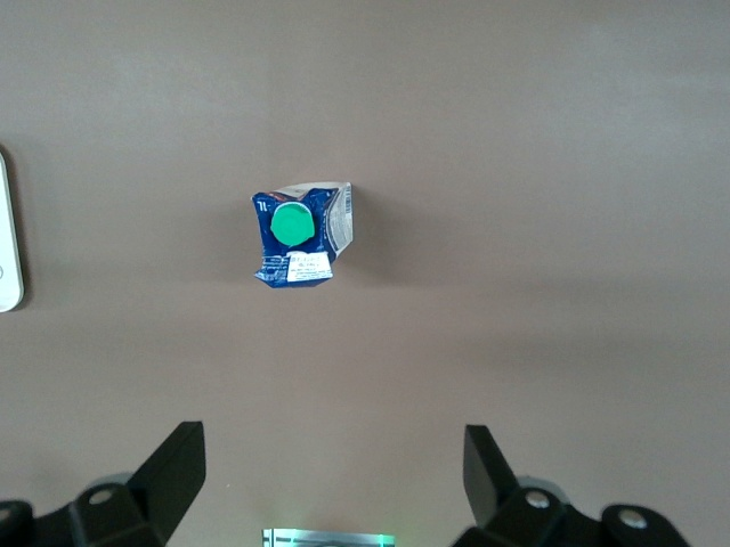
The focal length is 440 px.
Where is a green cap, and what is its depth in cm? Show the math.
Position in the image: (292, 222)
Edges: (292, 202), (292, 245)
Size in the image = 245 - 202 = 43 px
True size: about 3.3 cm
Distance from the camera = focal length * true size / size in the image = 440 * 3.3 / 43 = 33.8 cm
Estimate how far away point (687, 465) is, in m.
0.604
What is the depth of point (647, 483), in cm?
61.3
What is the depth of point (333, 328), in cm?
57.3
